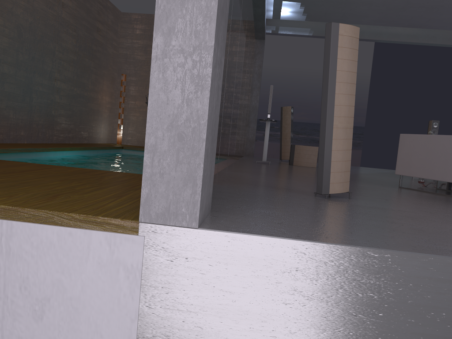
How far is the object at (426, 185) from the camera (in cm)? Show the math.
Opposite edges: (418, 182), (433, 183)
Physical size ≈ 23.3 cm
Apparent size = √((433 - 418)² + (183 - 182)²) = 15 px
Focal length ≈ 390 px
Distance from the camera = focal length · physical size / apparent size = 390 · 23.3 / 15 = 605.8 cm
